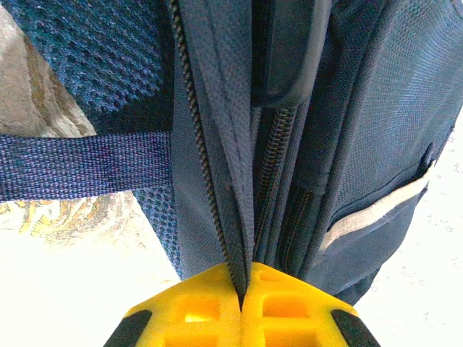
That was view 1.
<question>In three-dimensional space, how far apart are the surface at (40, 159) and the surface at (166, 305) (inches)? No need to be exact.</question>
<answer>Approx. 3 inches.</answer>
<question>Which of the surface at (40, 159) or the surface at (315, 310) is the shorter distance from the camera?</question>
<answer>The surface at (315, 310).</answer>
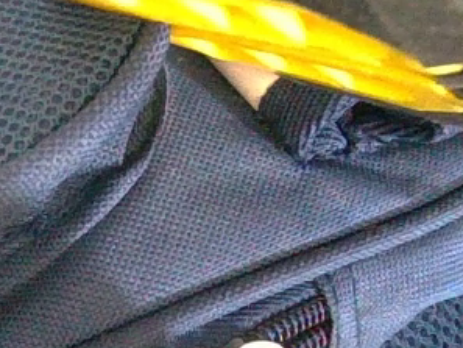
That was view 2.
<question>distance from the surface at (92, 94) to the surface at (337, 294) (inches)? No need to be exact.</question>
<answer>Approx. 2 inches.</answer>
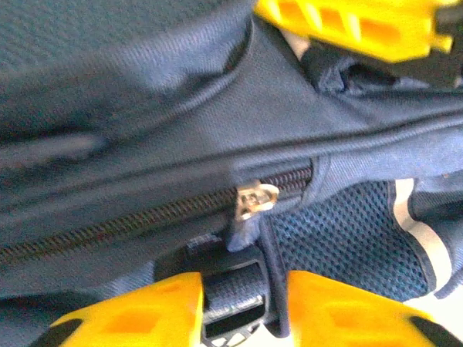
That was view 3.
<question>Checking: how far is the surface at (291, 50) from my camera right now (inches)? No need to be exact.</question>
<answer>Approx. 4 inches.</answer>
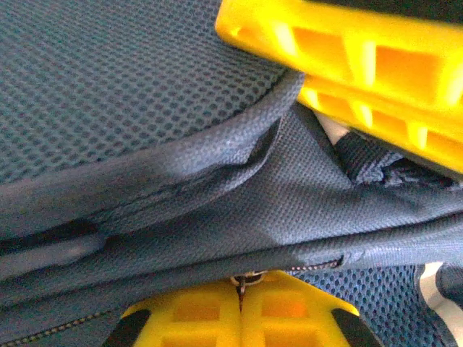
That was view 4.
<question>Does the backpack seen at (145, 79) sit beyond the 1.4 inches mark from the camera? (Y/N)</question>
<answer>Y.</answer>
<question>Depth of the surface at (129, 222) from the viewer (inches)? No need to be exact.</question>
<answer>Approx. 3 inches.</answer>
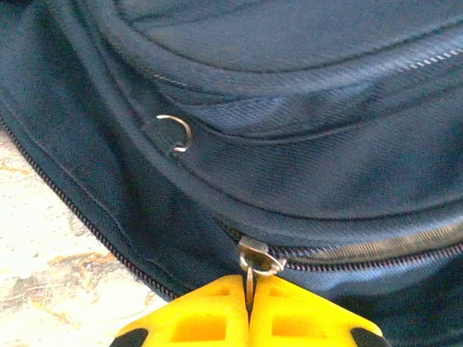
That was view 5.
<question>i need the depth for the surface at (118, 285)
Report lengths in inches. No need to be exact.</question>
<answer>Approx. 6 inches.</answer>
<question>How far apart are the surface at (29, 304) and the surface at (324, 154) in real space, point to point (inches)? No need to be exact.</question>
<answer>Approx. 6 inches.</answer>
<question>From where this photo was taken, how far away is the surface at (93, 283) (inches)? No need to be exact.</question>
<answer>Approx. 6 inches.</answer>
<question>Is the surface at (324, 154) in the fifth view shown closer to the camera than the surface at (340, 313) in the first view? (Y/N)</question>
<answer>N.</answer>
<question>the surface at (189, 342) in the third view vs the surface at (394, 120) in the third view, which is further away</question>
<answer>The surface at (394, 120) in the third view.</answer>
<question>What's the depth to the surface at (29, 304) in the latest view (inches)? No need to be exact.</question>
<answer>Approx. 6 inches.</answer>
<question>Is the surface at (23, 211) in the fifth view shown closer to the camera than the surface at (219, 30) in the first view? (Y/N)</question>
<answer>N.</answer>
